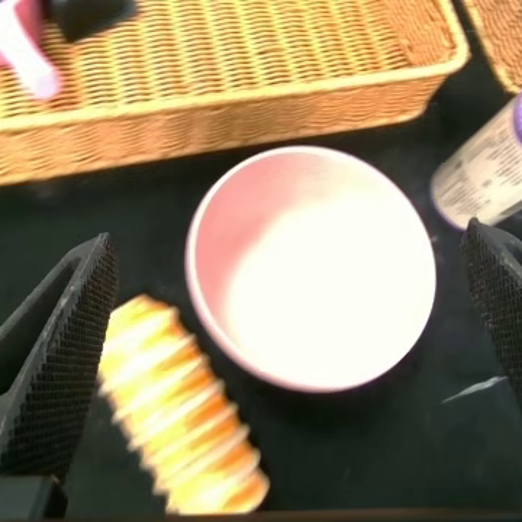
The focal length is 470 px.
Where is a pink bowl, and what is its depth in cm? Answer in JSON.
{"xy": [312, 273], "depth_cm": 34.8}
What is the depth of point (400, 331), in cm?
28.9
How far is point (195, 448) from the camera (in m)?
0.267
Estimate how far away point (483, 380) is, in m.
0.344
